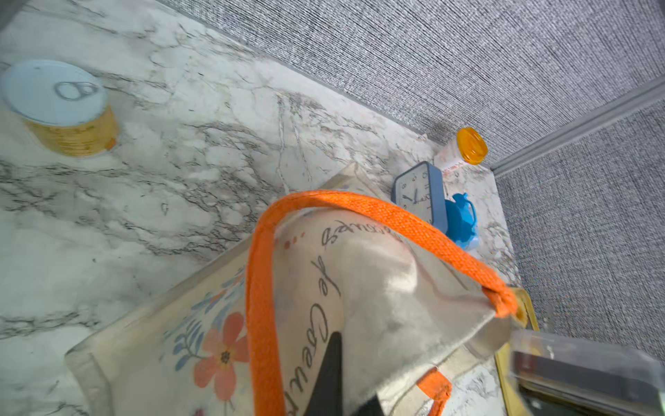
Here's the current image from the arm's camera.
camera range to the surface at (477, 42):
19.3 inches
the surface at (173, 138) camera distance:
13.2 inches
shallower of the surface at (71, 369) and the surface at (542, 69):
the surface at (71, 369)
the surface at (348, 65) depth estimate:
20.7 inches
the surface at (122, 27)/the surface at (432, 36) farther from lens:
the surface at (432, 36)
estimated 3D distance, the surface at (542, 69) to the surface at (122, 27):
32.4 inches
